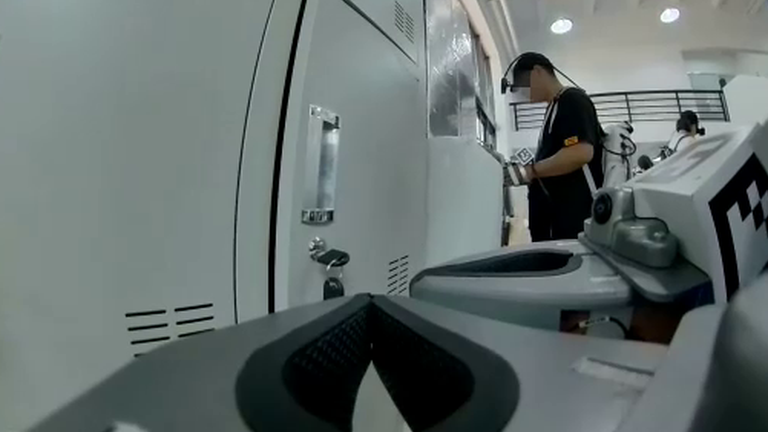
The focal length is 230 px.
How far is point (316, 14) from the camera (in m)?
0.227
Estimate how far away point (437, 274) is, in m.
0.117
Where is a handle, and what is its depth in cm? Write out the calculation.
Location: (322, 124)
Opposite edges: (318, 223), (324, 110)
Size in pixels = √((324 - 318)² + (223 - 110)²) = 113 px
True size ≈ 12.1 cm
Distance from the camera = focal length × true size / size in pixels = 230 × 12.1 / 113 = 24.6 cm
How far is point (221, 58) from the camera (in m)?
0.155
